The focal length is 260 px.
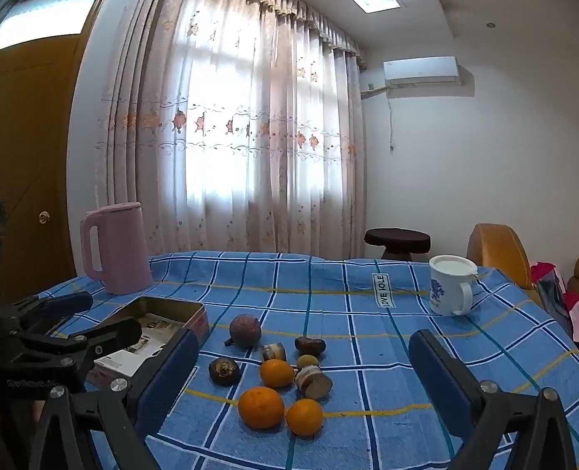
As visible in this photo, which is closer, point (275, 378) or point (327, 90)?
point (275, 378)

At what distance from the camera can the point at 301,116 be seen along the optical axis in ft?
6.028

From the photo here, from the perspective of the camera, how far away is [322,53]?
1983 millimetres

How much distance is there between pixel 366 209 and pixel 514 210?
5.267ft

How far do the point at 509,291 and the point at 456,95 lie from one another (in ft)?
8.083

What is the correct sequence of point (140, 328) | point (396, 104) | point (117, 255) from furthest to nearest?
1. point (396, 104)
2. point (117, 255)
3. point (140, 328)

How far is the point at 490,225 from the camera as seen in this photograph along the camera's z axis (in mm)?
1211

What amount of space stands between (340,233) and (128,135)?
74.44 inches

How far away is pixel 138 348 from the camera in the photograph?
31.9 centimetres

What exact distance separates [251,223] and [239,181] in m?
0.290

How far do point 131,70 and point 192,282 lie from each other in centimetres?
111.5

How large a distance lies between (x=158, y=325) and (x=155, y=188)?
0.927 meters

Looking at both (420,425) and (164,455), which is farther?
(420,425)

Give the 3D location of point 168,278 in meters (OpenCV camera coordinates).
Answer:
(-0.320, 0.108, 0.615)

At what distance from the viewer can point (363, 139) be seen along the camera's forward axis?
8.067ft

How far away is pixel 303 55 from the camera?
1767mm

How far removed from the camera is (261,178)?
1.608 m

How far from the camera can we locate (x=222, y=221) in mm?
1478

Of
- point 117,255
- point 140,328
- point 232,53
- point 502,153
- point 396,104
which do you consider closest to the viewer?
point 140,328

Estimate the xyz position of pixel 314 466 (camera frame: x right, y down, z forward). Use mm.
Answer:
(19, 199, 153)

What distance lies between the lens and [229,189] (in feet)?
4.865

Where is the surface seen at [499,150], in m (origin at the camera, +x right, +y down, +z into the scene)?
(1.935, -0.855, 1.692)

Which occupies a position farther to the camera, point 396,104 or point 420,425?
point 396,104
